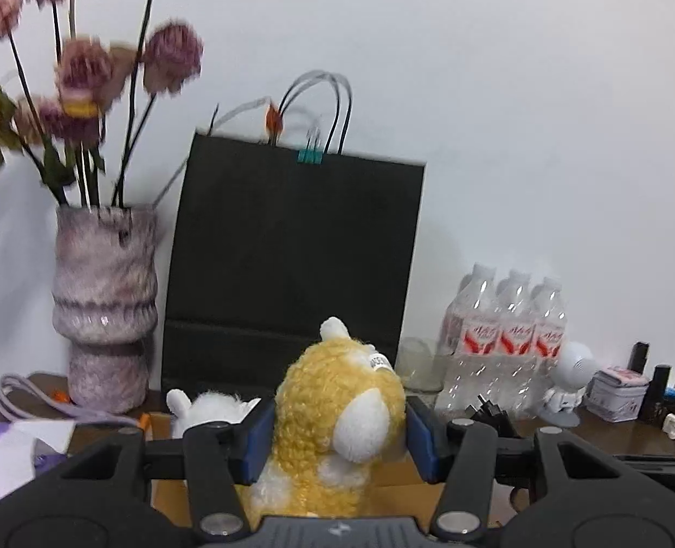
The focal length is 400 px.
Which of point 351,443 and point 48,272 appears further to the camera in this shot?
point 48,272

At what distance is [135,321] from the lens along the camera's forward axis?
406 mm

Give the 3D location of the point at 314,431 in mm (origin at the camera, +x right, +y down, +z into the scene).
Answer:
(-8, 52, 126)

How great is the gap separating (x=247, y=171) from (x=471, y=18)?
17.08 inches

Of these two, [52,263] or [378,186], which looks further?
[52,263]

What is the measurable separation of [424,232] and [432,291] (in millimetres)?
85

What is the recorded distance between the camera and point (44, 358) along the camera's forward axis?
485 mm

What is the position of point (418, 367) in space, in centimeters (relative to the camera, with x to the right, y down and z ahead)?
(11.0, 12.5, 52.8)

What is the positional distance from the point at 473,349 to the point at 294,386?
0.437m

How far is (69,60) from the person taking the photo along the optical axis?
251 mm

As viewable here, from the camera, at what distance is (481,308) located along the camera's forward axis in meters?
0.530

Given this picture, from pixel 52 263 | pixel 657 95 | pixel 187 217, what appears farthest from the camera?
pixel 657 95

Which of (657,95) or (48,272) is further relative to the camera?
(657,95)

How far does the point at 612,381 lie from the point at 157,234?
75.9cm

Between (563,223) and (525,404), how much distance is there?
0.299 m

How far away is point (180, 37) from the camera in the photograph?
306 millimetres

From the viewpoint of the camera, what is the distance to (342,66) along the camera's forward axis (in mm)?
501

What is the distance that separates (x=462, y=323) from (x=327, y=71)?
0.385m

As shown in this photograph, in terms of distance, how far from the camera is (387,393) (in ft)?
0.427

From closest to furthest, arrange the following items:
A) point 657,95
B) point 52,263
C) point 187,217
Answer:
point 187,217
point 52,263
point 657,95

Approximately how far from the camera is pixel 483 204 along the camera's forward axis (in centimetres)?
55.6

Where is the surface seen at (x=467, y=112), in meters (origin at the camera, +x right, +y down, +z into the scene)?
(0.186, -0.237, 0.534)

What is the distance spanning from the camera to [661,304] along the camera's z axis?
2.115 ft
